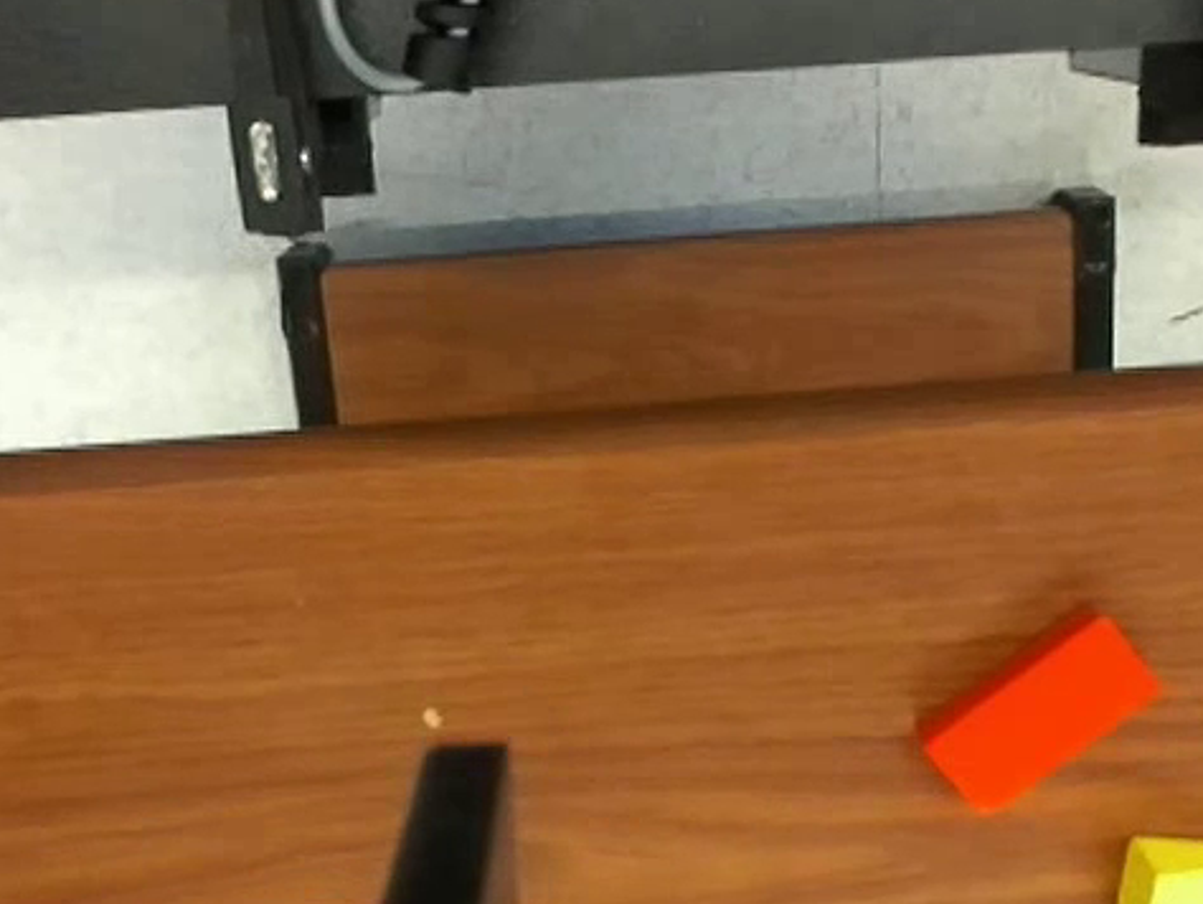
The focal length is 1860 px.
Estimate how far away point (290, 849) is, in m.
0.525
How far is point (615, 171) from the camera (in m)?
1.220
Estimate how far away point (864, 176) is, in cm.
122.7
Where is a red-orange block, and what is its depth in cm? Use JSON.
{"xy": [1077, 679], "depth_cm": 50.2}
